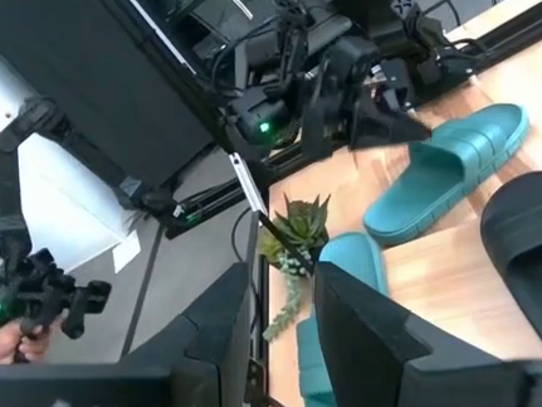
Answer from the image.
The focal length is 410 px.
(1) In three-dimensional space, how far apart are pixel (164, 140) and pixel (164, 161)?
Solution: 18.0 centimetres
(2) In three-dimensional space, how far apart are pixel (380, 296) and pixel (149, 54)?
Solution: 69.6 centimetres
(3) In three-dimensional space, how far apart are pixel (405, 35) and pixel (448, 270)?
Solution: 40.7 centimetres
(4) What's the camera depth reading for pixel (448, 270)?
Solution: 44.6 centimetres
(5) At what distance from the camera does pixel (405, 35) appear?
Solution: 67.0 centimetres
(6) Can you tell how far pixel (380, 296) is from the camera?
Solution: 8.5 centimetres
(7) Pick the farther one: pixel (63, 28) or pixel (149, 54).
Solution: pixel (63, 28)
